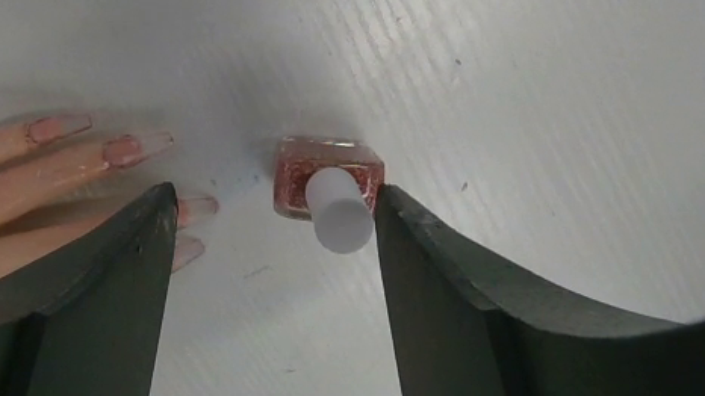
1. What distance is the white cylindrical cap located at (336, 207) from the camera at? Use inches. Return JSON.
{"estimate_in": 6}
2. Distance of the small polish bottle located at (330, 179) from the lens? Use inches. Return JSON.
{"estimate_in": 7}
